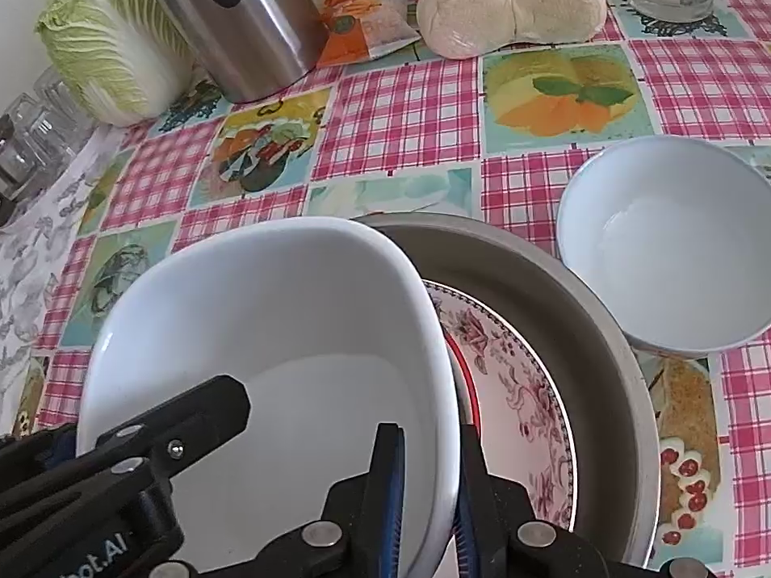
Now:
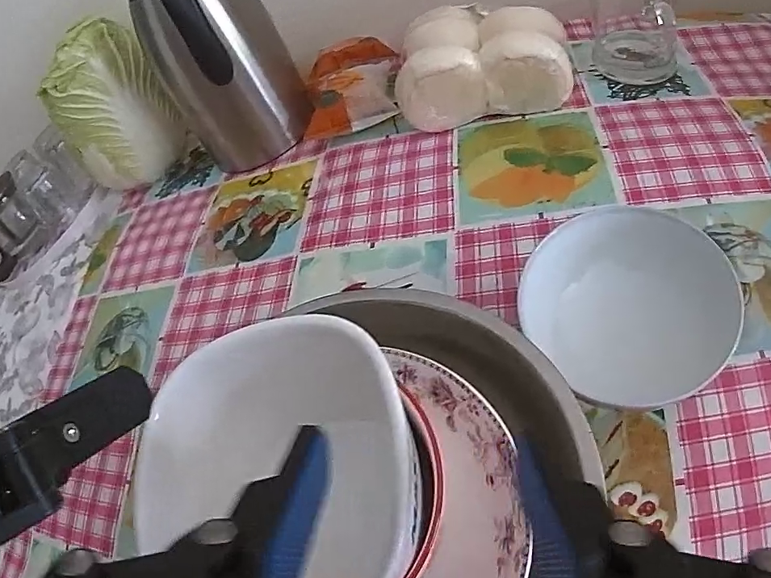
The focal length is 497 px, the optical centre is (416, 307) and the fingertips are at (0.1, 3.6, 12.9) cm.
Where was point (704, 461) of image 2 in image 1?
[749, 418]
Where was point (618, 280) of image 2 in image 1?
[665, 213]
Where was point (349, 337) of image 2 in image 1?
[374, 252]
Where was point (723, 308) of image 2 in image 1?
out of view
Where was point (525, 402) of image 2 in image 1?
[567, 342]
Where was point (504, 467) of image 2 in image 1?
[543, 416]
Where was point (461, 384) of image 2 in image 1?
[495, 319]
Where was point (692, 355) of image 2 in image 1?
[747, 298]
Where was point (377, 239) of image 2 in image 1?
[396, 167]
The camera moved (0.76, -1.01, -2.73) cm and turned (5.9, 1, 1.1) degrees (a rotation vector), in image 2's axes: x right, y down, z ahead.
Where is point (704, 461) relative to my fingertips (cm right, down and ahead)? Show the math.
In image 1: (749, 418)
Lens distortion: too large to triangulate
Estimated depth: about 21.6 cm
Right of the camera: about 14.8 cm
Down from the camera: about 7.9 cm
Offset = (right, down, depth) - fingertips = (14.8, 7.9, 21.6) - (0.1, 3.6, 12.9) = (14.7, 4.3, 8.7) cm
Would the fingertips close on that exact spot? no
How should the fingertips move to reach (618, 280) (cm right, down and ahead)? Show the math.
In image 1: (665, 213)
Lens distortion: too large to triangulate
Estimated depth: about 25.6 cm
Right of the camera: about 11.1 cm
Down from the camera: about -1.5 cm
Offset = (right, down, depth) - fingertips = (11.1, -1.5, 25.6) - (0.1, 3.6, 12.9) = (11.0, -5.1, 12.7) cm
Would the fingertips close on that exact spot? no
